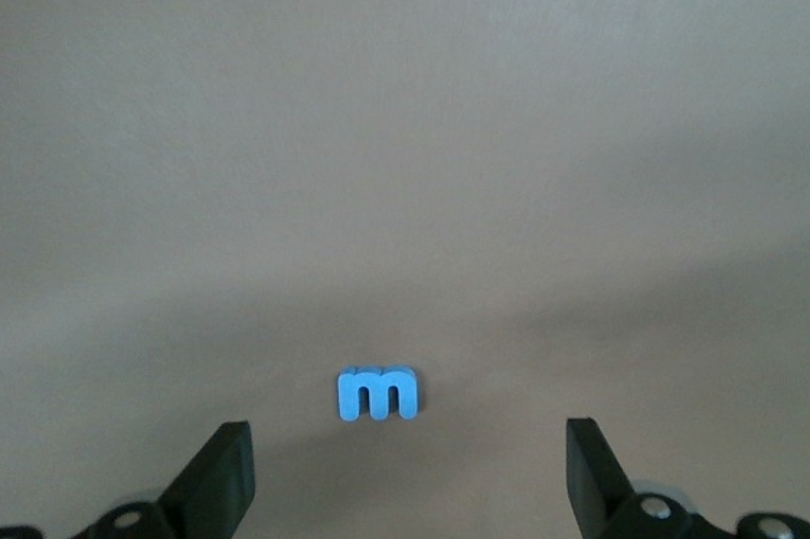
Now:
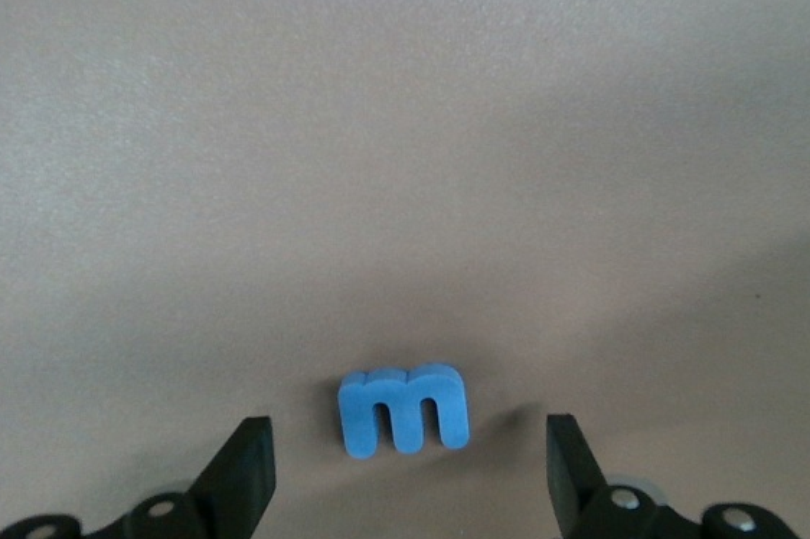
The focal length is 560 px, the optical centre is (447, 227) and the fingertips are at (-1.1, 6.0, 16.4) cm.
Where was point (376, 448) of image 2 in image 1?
[359, 414]
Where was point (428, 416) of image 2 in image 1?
[393, 398]
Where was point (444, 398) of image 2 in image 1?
[404, 387]
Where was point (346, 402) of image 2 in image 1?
[343, 383]
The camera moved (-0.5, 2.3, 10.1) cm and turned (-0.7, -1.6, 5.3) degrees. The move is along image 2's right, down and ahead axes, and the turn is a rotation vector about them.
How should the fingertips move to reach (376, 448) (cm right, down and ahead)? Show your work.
Match in image 1: (359, 414)
Lens distortion: small
Without the rotation = (359, 414) rotated by (0.7, 1.6, -5.3) degrees = (392, 412)
Parallax in y = 412 - 448 = -36 px
Pixels from centre = 412 - 227 = 185 px
Depth = (focal length · move down - pixels from centre · move ahead) / parallax = (560 · 2.3 - 185 · 10.1) / (-36) = (1288 - 1868.5) / (-36) = -580.5 / (-36) = 16.1 cm
Right of the camera = (x - centre x) · depth / focal length = (376 - 447) · 16.1 / 560 = -2.0 cm
Down from the camera = (y - centre y) · depth / focal length = (448 - 227) · 16.1 / 560 = 6.4 cm
Offset = (right, down, depth) - fingertips = (-2.0, 6.4, 16.1) - (-1.1, 6.0, 16.4) = (-0.9, 0.4, -0.3) cm
Between the fingers? yes
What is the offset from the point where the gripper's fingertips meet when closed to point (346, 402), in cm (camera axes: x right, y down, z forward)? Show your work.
Match in image 1: (343, 383)
Lens distortion: small
Without the rotation = (343, 383) rotated by (0.7, 1.6, -5.3) degrees = (374, 383)
Parallax in x = 374 - 346 = 28 px
Pixels from centre = 374 - 447 = -73 px
Depth = (focal length · move right - pixels from centre · move ahead) / parallax = (560 · (-0.5) - (-73) · 10.1) / 28 = (-280 - (-737.3)) / 28 = 457.3 / 28 = 16.3 cm
Right of the camera = (x - centre x) · depth / focal length = (346 - 447) · 16.3 / 560 = -2.9 cm
Down from the camera = (y - centre y) · depth / focal length = (402 - 227) · 16.3 / 560 = 5.1 cm
Offset = (right, down, depth) - fingertips = (-2.9, 5.1, 16.3) - (-1.1, 6.0, 16.4) = (-1.8, -0.9, -0.1) cm
Between the fingers? yes
